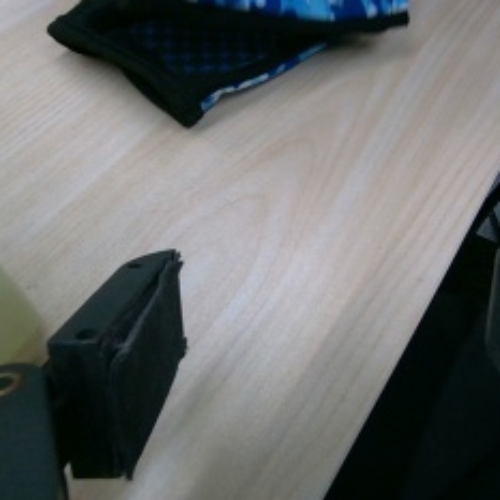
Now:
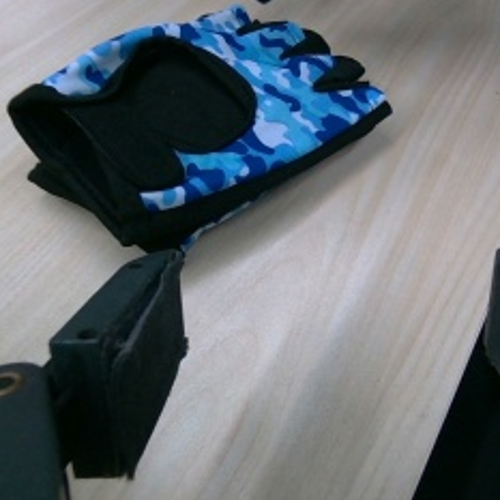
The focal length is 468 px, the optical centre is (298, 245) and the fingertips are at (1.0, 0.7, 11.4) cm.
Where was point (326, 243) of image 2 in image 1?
[335, 132]
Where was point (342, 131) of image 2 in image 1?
[357, 18]
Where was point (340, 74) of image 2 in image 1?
out of view
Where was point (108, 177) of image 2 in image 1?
[137, 37]
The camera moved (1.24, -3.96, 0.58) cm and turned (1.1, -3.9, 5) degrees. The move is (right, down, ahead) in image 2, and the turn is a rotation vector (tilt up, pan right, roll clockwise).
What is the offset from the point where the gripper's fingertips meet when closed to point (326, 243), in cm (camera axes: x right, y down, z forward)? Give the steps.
In image 1: (335, 132)
Lens distortion: small
Corrected for the turn = (335, 132) rotated by (-1.1, 3.9, -5) degrees = (357, 137)
Disparity in y = 137 - 243 = -106 px
Pixels from centre = 137 - 245 = -108 px
Depth = (focal length * move down - pixels from centre * move ahead) / disparity = (468 * (-3.96) - (-108) * 0.58) / (-106) = (-1853.28 - (-62.64)) / (-106) = -1790.64 / (-106) = 16.9 cm
Right of the camera = (x - centre x) * depth / focal length = (326 - 298) * 16.9 / 468 = 1.0 cm
Down from the camera = (y - centre y) * depth / focal length = (243 - 245) * 16.9 / 468 = -0.1 cm
Offset = (right, down, depth) - fingertips = (1.0, -0.1, 16.9) - (1.0, 0.7, 11.4) = (0.0, -0.8, 5.5) cm
Between the fingers? no
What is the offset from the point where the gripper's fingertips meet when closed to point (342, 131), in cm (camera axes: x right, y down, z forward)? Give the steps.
In image 1: (357, 18)
Lens distortion: small
Corrected for the turn = (357, 18) rotated by (-1.1, 3.9, -5) degrees = (369, 21)
Disparity in y = 21 - 131 = -110 px
Pixels from centre = 21 - 245 = -224 px
Depth = (focal length * move down - pixels from centre * move ahead) / disparity = (468 * (-3.96) - (-224) * 0.58) / (-110) = (-1853.28 - (-129.92)) / (-110) = -1723.36 / (-110) = 15.7 cm
Right of the camera = (x - centre x) * depth / focal length = (342 - 298) * 15.7 / 468 = 1.5 cm
Down from the camera = (y - centre y) * depth / focal length = (131 - 245) * 15.7 / 468 = -3.8 cm
Offset = (right, down, depth) - fingertips = (1.5, -3.8, 15.7) - (1.0, 0.7, 11.4) = (0.5, -4.5, 4.3) cm
Between the fingers? no
